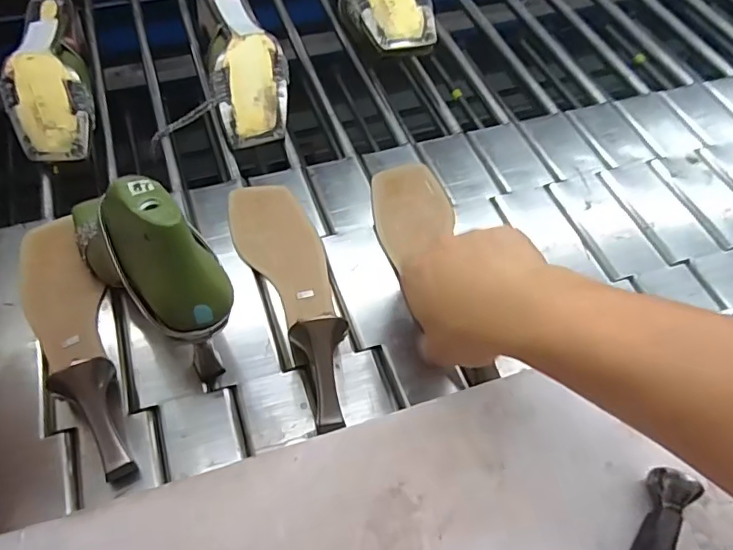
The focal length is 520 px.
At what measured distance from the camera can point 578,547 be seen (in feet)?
1.090

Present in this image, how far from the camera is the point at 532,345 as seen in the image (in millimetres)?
301

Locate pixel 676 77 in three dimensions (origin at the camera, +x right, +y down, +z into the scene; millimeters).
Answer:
(387, -248, 739)

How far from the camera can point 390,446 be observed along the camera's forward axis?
353 millimetres

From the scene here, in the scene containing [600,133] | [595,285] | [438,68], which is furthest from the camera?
[438,68]

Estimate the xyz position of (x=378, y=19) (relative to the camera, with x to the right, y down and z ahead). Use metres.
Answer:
(0.009, -0.279, 0.598)

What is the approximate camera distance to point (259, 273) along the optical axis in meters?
0.480

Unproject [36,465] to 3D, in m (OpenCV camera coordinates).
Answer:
(-0.247, 0.142, 0.357)

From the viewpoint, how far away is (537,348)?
0.299 metres

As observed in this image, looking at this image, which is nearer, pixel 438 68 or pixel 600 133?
pixel 600 133

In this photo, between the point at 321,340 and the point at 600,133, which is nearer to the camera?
the point at 321,340

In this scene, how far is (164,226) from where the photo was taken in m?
0.300

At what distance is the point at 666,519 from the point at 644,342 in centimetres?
14.2

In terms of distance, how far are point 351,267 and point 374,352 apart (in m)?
0.091

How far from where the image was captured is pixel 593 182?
1.963 feet

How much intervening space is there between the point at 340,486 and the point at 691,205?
0.486 m

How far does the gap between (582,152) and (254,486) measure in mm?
505

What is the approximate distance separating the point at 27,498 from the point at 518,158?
56.4 cm

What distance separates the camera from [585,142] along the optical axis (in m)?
0.635

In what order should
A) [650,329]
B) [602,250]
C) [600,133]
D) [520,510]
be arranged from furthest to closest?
[600,133], [602,250], [520,510], [650,329]

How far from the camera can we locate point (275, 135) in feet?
1.885

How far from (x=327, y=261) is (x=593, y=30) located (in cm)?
54.2

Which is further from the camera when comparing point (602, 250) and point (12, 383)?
point (602, 250)
